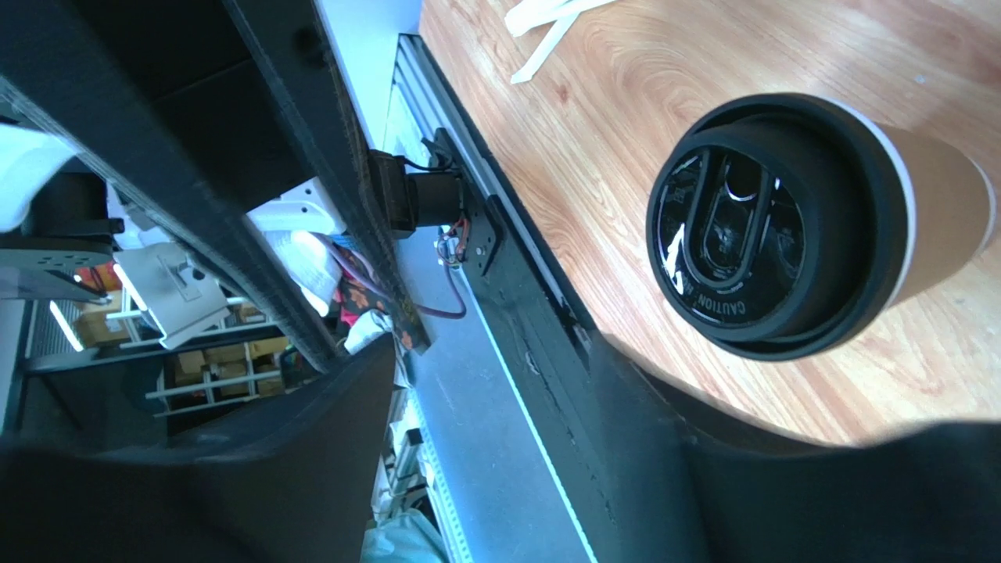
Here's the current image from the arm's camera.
The distance from the cup at (822, 212) to the black lid at (762, 231) is 1.8 cm.
The width of the black lid is 7.2 cm.
